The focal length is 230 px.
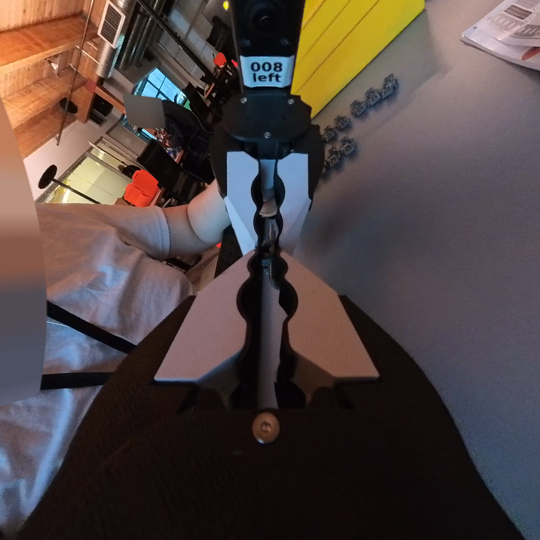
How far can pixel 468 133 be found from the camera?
0.174 metres

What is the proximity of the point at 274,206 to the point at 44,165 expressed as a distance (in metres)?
6.516

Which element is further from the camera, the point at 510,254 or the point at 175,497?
the point at 510,254

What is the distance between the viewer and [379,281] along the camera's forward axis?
6.86 inches

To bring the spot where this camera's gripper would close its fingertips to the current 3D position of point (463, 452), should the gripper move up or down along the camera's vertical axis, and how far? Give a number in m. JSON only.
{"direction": "down", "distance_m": 0.053}

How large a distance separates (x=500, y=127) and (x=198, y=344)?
0.238 metres

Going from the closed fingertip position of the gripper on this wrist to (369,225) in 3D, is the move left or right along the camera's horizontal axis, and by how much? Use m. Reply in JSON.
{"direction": "right", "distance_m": 0.092}

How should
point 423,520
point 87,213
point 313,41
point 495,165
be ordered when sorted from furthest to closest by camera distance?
point 87,213 > point 313,41 > point 495,165 > point 423,520

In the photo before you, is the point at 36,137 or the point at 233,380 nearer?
the point at 233,380

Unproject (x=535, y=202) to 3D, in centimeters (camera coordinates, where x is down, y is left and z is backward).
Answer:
(-3.8, -14.9, -12.7)

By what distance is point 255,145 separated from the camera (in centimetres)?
18.5

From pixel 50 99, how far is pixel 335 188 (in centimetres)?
672.2

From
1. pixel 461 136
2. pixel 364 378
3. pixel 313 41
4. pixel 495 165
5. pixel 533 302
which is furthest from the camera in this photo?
pixel 313 41

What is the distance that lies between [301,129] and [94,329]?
31.8cm

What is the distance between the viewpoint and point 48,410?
0.235 m

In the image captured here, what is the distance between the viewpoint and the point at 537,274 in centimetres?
11.4

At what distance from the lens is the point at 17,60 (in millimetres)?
3272

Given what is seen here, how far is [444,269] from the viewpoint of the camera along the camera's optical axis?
0.476ft

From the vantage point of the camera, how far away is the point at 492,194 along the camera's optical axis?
0.474 ft

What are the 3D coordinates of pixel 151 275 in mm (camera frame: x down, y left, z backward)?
(9, 191, -366)

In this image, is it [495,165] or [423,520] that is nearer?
[423,520]

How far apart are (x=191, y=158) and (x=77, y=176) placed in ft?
12.095

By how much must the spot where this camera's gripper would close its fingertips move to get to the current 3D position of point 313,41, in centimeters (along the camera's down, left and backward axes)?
(-30.0, -6.1, -15.7)

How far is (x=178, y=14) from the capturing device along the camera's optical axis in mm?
4903

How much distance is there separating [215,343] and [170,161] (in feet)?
9.158

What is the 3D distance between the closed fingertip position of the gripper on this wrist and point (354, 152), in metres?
0.199

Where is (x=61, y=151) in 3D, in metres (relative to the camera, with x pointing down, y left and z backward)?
(-2.542, 4.454, -4.846)
